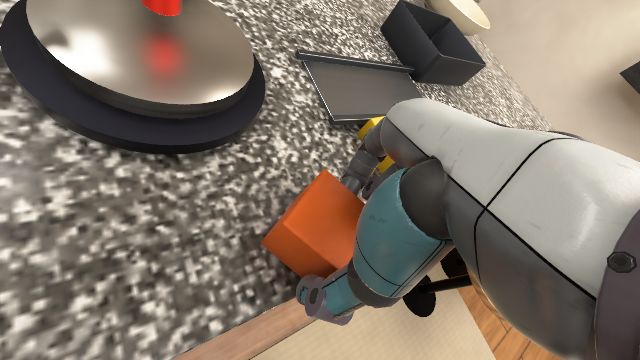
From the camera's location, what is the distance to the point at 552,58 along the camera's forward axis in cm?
202.4

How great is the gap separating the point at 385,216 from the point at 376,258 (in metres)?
0.020

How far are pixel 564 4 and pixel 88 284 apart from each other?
2952 mm

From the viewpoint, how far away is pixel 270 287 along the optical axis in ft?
0.615

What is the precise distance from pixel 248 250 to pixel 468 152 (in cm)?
16.0

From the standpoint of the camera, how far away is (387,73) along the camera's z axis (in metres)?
0.420

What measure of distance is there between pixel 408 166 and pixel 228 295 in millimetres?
141

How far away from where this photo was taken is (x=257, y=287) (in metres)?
0.184

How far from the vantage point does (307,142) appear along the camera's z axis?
0.273m

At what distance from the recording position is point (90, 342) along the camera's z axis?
13.4 centimetres

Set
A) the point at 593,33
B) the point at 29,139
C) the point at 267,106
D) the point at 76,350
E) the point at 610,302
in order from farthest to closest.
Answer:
the point at 593,33, the point at 267,106, the point at 29,139, the point at 76,350, the point at 610,302

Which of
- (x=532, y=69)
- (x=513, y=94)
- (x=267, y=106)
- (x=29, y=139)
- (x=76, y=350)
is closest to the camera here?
(x=76, y=350)

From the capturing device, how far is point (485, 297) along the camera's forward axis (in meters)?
0.949

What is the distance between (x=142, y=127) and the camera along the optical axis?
0.595ft

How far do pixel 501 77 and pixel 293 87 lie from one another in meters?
0.752

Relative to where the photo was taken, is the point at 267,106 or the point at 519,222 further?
the point at 267,106

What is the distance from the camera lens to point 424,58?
43.9 centimetres

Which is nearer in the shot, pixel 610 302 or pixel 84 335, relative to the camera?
pixel 610 302

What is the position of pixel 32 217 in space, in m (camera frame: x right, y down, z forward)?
(-0.161, 0.021, 0.146)

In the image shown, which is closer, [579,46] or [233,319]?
[233,319]

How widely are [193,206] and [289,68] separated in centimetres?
20.8

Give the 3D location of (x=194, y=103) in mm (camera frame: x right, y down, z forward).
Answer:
(-89, -54, 185)

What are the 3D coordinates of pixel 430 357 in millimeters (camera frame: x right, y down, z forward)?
(527, 846, 1245)
